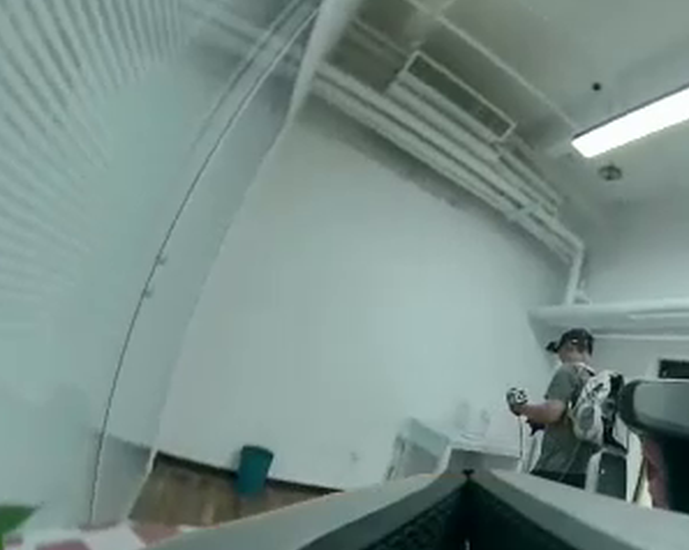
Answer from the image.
(1) Distance of the point at (380, 190) relative to the point at (341, 315) (meters)? Digits only.
Solution: 1.14
(2) How far back from the point at (255, 149) is the point at (539, 280) along the optical axis (meters)? Digits only.
Solution: 1.42
(3) How far would I have to move to get from the point at (336, 414) to the point at (500, 190) in a straight line (meters)? Digits only.
Solution: 2.38
(4) Give me the depth of the point at (380, 190). Report lengths in meters. Digits only.
Solution: 3.03
